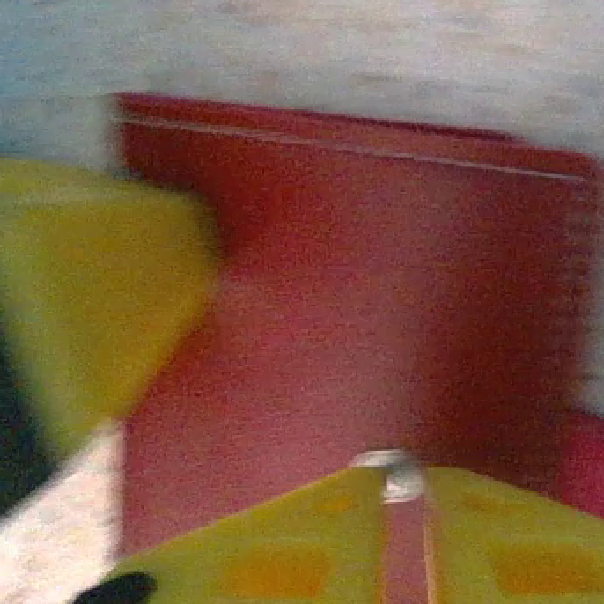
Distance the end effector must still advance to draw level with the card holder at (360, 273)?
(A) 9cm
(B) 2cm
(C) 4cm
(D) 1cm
B
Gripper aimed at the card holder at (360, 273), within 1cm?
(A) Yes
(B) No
B
